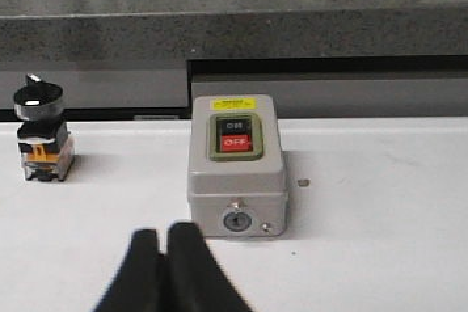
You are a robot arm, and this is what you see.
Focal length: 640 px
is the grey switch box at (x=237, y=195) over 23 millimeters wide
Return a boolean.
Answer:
true
